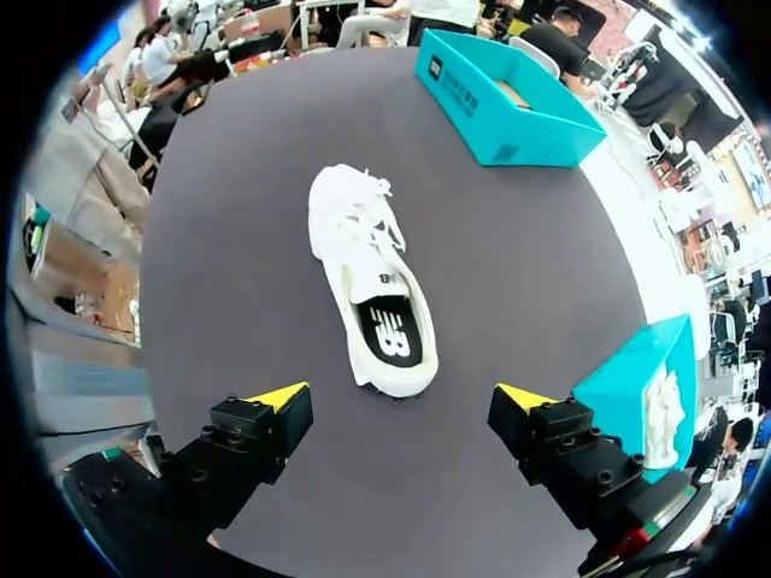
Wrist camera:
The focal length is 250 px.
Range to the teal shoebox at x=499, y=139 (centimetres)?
Depth: 33.0 cm.
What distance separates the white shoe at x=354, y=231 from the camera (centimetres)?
About 24.1 cm.
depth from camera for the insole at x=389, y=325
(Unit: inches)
Its depth is about 10.5 in.
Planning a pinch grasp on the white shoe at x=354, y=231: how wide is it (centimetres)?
Just about 7.2 cm.
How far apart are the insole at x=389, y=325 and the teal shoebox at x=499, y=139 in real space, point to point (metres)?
Straight line: 0.336 m.
